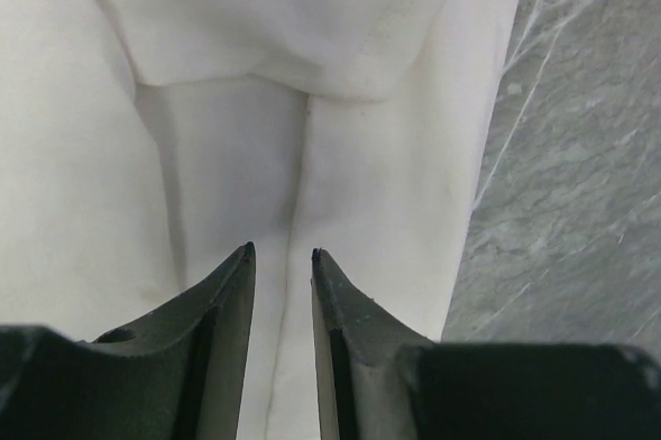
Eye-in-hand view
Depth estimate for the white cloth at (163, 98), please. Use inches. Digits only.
5.3
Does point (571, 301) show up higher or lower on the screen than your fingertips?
lower
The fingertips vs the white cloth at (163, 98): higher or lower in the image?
lower
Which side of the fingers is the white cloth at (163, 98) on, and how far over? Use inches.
left: 1.4
